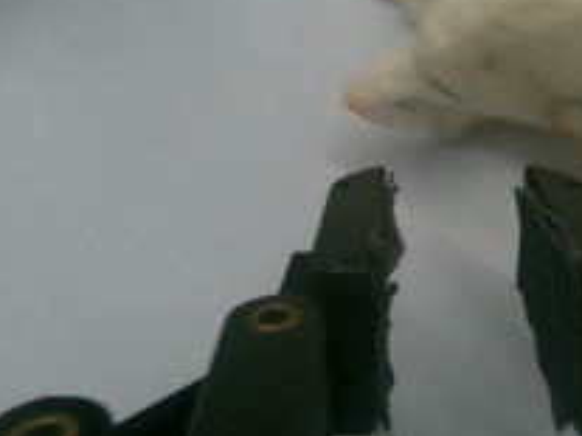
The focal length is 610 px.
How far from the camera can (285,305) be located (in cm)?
7.2

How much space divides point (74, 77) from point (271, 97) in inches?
2.86

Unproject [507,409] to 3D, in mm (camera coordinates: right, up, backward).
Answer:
(43, -39, -119)

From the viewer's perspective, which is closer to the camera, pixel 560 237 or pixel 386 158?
pixel 560 237

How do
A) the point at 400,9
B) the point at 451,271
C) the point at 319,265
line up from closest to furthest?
the point at 319,265 < the point at 451,271 < the point at 400,9

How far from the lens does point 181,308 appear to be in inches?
6.23

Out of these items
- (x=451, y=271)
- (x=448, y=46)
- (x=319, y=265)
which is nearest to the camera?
(x=319, y=265)

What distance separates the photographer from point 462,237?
13.7cm

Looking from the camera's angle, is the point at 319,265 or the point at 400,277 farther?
the point at 400,277

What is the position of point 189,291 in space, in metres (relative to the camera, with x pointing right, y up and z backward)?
(-0.024, -0.018, -0.159)

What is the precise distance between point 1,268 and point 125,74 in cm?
6.7

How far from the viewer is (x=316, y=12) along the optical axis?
0.184 m

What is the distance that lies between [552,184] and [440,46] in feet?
0.120

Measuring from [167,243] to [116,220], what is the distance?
0.018 m

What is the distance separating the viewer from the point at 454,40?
4.27 inches

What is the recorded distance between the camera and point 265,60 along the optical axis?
18.3 cm

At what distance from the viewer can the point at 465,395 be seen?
0.123 m

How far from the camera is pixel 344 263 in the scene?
7.5 centimetres

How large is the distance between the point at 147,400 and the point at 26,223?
0.070m

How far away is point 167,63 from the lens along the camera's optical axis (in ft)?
0.646

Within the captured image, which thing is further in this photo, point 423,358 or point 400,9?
point 400,9

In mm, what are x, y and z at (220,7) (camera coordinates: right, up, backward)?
(-22, 68, -201)

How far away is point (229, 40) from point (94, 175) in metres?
0.056
